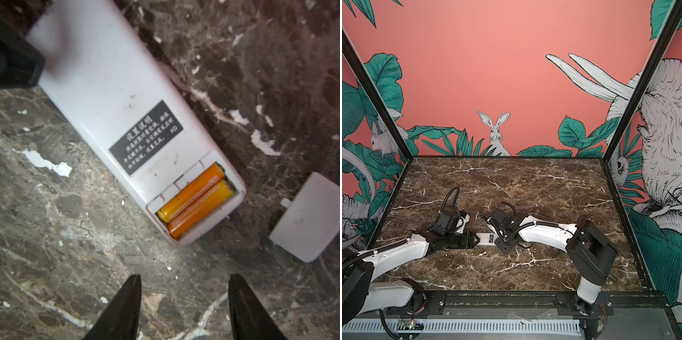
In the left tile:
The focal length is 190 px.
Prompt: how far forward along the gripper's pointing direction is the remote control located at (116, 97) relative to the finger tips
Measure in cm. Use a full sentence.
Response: The axial distance from the jaws to the remote control located at (116, 97) is 4.1 cm.

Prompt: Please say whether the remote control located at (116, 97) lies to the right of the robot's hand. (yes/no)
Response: No

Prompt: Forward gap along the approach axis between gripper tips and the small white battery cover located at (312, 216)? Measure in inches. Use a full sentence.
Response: The forward offset of the small white battery cover located at (312, 216) from the gripper's fingertips along the tool axis is 1.3 in.

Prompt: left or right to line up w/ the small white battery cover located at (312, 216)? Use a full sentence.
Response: From the hand's current position, the small white battery cover located at (312, 216) is to the right.

